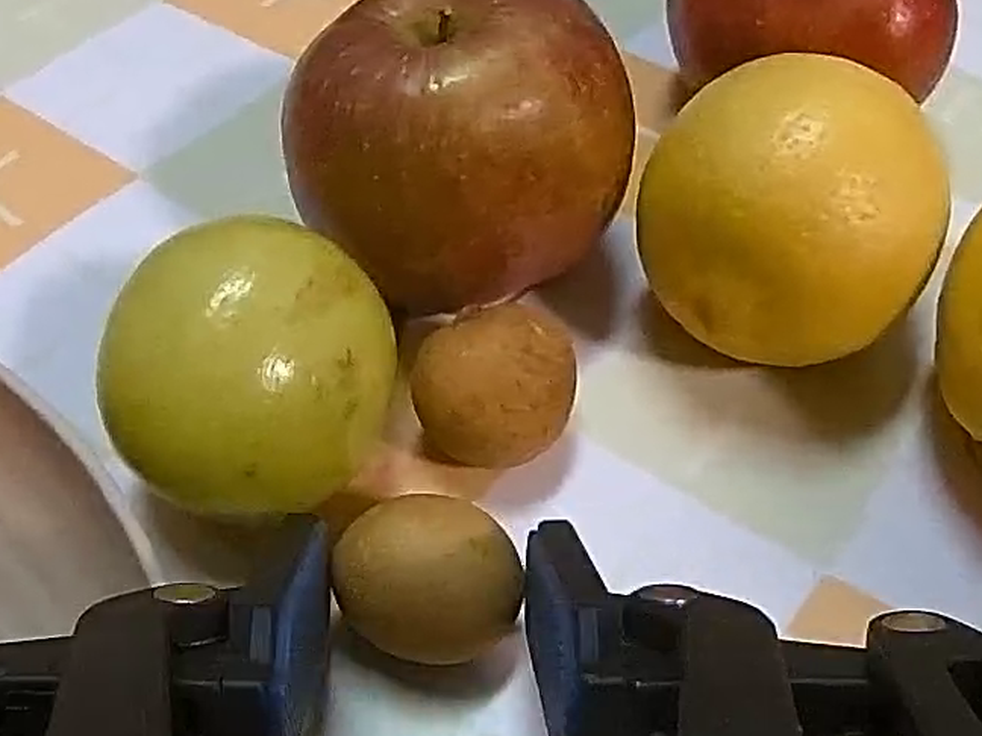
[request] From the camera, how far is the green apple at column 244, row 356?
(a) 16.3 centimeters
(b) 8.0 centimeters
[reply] (a)
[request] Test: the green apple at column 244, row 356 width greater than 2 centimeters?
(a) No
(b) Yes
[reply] (b)
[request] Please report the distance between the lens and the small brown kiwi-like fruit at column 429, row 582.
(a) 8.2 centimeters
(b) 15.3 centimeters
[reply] (b)
